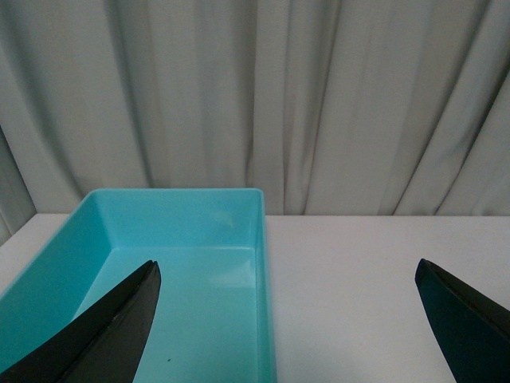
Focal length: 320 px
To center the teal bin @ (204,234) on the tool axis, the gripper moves 8 cm left and 22 cm down.
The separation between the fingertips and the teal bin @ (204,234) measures 39 cm.
